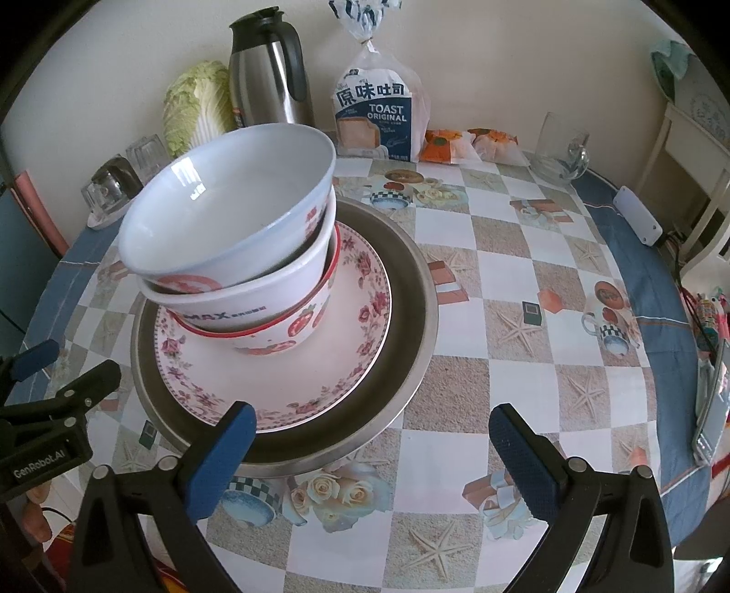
<question>What distance is the spot at (474, 337) from the camera at? Give it in mm. Return JSON.</question>
<answer>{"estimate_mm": 227}</answer>
<question>Range to the spot at (358, 288)? Give it in mm. Return JSON.</question>
<answer>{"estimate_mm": 211}</answer>
<question>Estimate the real-world distance between the stacked bowls at (237, 256) and the spot at (480, 121). Give it in mm. Return JSON.</question>
<answer>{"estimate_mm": 543}</answer>
